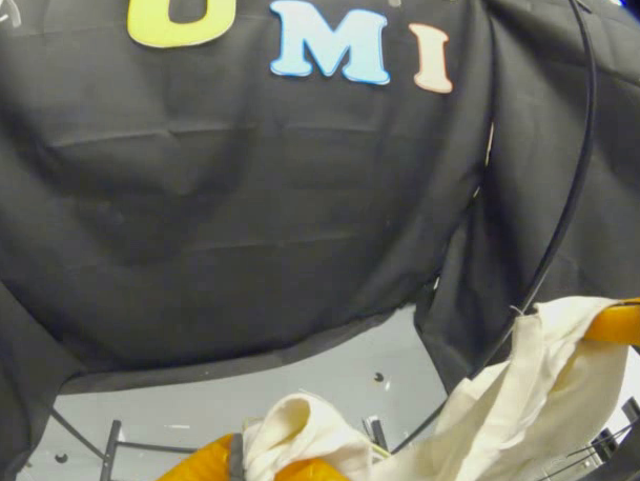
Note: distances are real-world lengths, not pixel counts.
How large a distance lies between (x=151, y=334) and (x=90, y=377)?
316 mm

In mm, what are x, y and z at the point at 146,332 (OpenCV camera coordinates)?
(-544, 328, 926)

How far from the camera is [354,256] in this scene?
117.3 centimetres

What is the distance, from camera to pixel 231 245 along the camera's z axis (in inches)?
36.51

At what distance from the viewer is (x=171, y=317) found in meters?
0.943

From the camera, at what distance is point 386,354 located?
4.306 feet

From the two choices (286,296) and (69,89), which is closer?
(69,89)

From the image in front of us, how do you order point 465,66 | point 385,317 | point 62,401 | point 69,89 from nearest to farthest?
point 69,89, point 62,401, point 465,66, point 385,317

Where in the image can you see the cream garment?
[500,413]

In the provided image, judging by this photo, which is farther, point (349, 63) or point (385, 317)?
point (385, 317)

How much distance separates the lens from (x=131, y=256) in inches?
31.71

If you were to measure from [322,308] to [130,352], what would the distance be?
2.338 ft

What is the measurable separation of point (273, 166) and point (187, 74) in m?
0.364

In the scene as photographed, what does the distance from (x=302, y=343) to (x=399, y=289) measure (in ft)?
1.624

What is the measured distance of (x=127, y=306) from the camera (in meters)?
0.859

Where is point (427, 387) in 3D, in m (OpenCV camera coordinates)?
(0.464, 0.645, 1.193)

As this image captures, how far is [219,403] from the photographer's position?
93.9 cm

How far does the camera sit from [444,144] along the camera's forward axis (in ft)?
3.774
